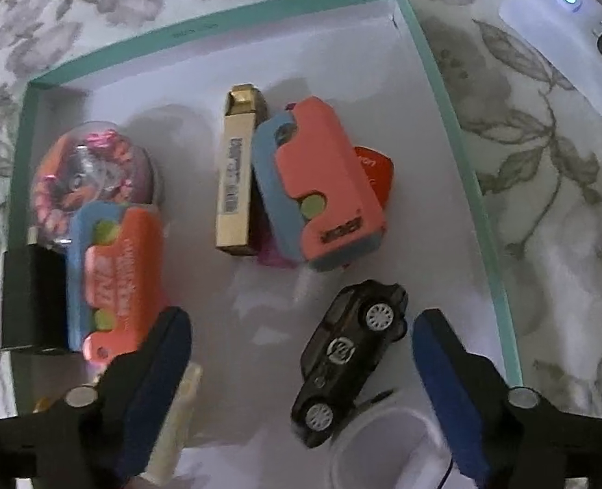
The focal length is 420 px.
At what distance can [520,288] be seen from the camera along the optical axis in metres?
0.179

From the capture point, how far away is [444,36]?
21.0 centimetres

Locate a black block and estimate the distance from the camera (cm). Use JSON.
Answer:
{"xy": [34, 303], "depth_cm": 16.3}

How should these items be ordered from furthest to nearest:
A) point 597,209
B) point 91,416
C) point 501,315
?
point 597,209 > point 501,315 > point 91,416

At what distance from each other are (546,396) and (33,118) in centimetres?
31.7

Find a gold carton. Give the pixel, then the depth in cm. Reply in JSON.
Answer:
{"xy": [237, 179], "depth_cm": 18.1}

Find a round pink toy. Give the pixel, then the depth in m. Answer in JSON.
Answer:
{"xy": [92, 166], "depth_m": 0.190}

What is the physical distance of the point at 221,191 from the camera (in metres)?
0.181

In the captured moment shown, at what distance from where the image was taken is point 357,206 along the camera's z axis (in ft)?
0.489

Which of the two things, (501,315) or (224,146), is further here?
(224,146)

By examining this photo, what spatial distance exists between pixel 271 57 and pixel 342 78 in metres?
0.042

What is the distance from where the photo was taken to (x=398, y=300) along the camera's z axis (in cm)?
15.5

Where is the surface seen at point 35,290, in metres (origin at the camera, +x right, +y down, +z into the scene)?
(-0.121, 0.024, 0.165)

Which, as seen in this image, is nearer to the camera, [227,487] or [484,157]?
[227,487]

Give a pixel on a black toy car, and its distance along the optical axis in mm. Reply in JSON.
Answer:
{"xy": [349, 357], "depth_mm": 150}

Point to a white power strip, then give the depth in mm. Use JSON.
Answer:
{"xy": [572, 42], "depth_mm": 177}

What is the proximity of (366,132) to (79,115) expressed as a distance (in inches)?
6.80

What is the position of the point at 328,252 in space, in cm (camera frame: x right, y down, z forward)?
(1.0, 0.3, 14.9)

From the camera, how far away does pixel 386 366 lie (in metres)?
0.177

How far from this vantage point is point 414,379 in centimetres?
17.5

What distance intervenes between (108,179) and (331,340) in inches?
5.12

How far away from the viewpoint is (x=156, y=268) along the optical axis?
0.543ft
